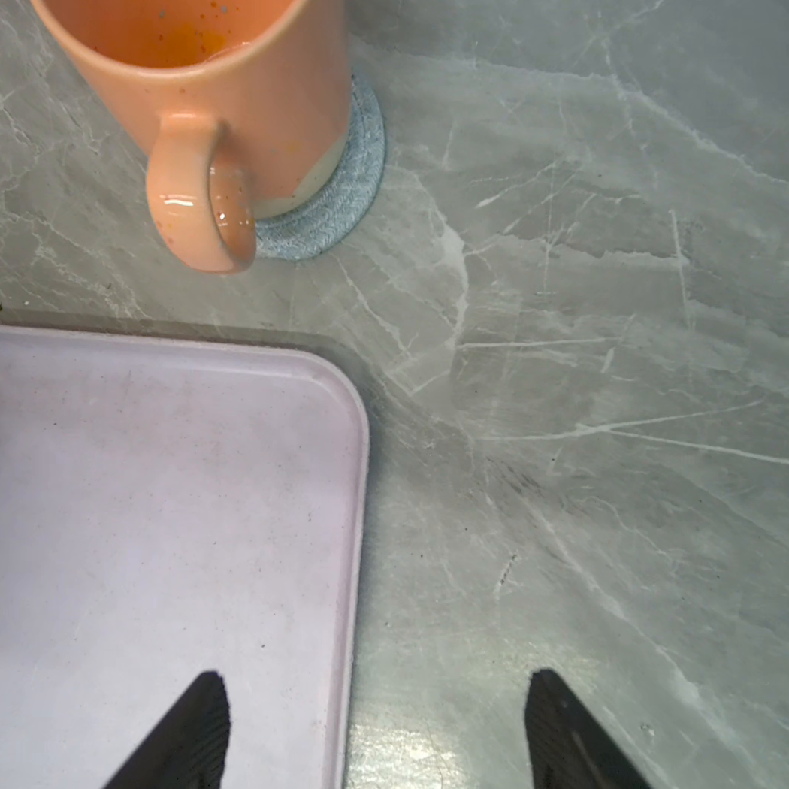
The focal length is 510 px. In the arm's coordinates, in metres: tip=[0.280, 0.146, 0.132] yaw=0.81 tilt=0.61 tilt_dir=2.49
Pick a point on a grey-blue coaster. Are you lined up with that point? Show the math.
Grey-blue coaster: pixel (295, 236)
Going straight down, the gripper lands at: (391, 576)
Offset right in the picture ≈ -0.042 m
Offset up in the picture ≈ 0.140 m
Picture right, in the arm's axes = (cos(yaw), sin(yaw)) = (cos(0.81), sin(0.81)) = (0.689, 0.724)
Picture up, in the arm's axes = (-sin(yaw), cos(yaw)) = (-0.724, 0.689)
Move = offset right · picture right + offset up · picture up = -0.042 · (0.689, 0.724) + 0.140 · (-0.724, 0.689) = (-0.130, 0.066) m
Target = tip + move = (0.280, 0.146) + (-0.130, 0.066) = (0.150, 0.212) m
Length of the move = √((-0.130)² + 0.066²) = 0.146 m
Lined up (within 0.02 m)? 0.146 ≥ 0.02, so no
